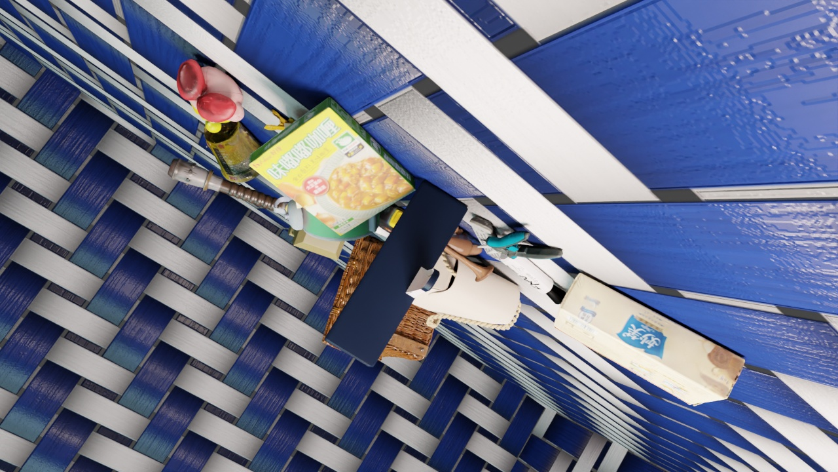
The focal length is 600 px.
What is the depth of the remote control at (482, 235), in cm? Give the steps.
Opposite edges: (472, 213), (499, 260)
Real span across the line of sight ≈ 7.5 cm
Apparent span = √((499 - 472)² + (260 - 213)²) = 54 px
Depth = focal length · real span / apparent span = 600 · 7.5 / 54 = 83.3 cm
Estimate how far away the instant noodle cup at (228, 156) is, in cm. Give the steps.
Opposite edges: (221, 124), (251, 180)
Real span across the line of sight ≈ 12.0 cm
Apparent span = √((251 - 221)² + (180 - 124)²) = 64 px
Depth = focal length · real span / apparent span = 600 · 12.0 / 64 = 112.5 cm
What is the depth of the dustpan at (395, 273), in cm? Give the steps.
Opposite edges: (446, 192), (347, 353)
Real span across the line of sight ≈ 24.4 cm
Apparent span = √((446 - 347)² + (353 - 192)²) = 189 px
Depth = focal length · real span / apparent span = 600 · 24.4 / 189 = 77.5 cm
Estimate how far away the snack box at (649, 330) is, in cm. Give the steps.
Opposite edges: (562, 300), (732, 389)
Real span across the line of sight ≈ 24.3 cm
Apparent span = √((732 - 562)² + (389 - 300)²) = 192 px
Depth = focal length · real span / apparent span = 600 · 24.3 / 192 = 75.9 cm
